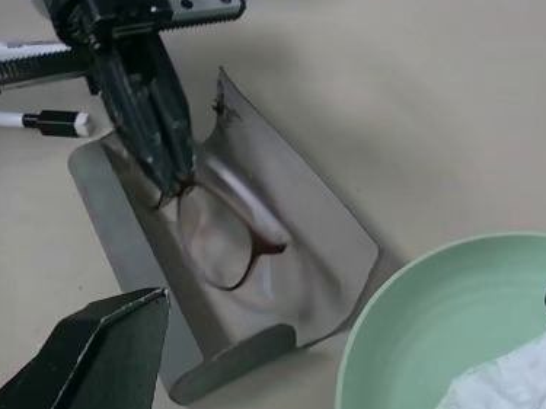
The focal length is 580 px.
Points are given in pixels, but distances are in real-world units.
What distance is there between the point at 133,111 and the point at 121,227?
63mm

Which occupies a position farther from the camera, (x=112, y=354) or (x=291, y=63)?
(x=291, y=63)

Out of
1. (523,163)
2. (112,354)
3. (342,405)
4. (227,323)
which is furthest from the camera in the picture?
(523,163)

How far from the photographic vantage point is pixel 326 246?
0.286 metres

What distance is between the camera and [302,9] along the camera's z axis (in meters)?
0.446

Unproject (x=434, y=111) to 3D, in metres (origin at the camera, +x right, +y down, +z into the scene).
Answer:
(0.104, -0.059, 0.368)

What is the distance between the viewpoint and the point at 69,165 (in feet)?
1.070

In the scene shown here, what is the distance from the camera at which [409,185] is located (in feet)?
1.060

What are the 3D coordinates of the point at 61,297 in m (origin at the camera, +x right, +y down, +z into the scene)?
(-0.099, 0.044, 0.270)

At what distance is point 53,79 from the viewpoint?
1.004ft

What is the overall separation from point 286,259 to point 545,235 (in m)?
0.120

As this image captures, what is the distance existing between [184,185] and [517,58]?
276mm

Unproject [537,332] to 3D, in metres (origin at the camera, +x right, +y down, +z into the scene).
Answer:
(0.117, 0.056, 0.244)

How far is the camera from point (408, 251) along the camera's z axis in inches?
11.50

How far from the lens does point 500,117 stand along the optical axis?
366 millimetres

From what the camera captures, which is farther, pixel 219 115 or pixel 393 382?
pixel 219 115

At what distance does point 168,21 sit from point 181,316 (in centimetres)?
13.1

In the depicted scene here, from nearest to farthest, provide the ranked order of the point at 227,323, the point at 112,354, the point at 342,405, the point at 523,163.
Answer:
1. the point at 112,354
2. the point at 342,405
3. the point at 227,323
4. the point at 523,163

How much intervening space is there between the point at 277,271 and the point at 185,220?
58 mm

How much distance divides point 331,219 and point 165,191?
8.5 centimetres

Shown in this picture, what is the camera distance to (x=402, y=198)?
12.44 inches

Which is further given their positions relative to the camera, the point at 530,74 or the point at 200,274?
the point at 530,74

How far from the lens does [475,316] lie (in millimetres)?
249
